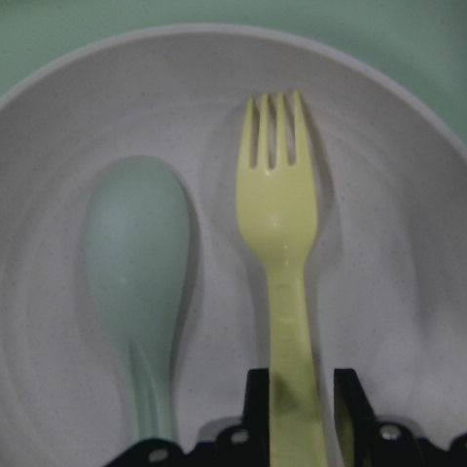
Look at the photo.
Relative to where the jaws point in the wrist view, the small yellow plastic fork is 7.2 cm up.
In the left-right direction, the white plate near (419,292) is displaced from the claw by 4.1 cm right.
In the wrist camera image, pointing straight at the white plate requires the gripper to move up.
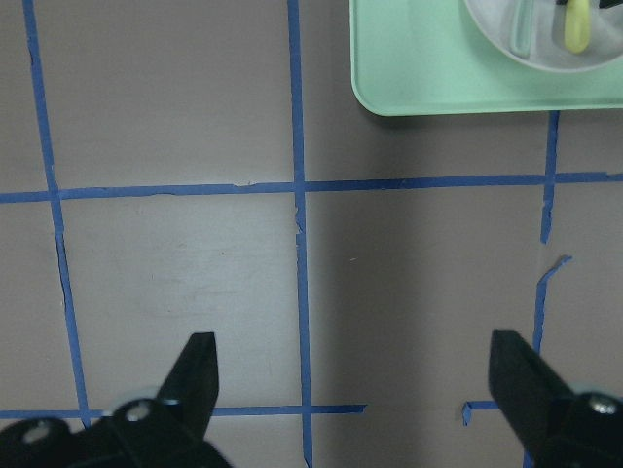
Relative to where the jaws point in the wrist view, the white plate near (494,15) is 17.8 cm up.
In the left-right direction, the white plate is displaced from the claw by 13.9 cm right.
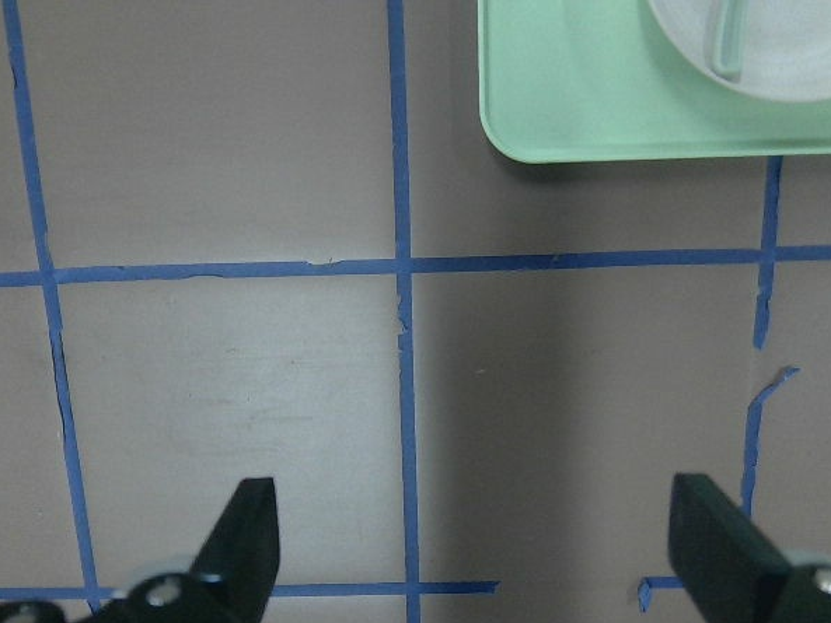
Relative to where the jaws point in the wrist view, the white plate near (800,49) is 16.1 cm up.
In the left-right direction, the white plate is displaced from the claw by 21.6 cm right.
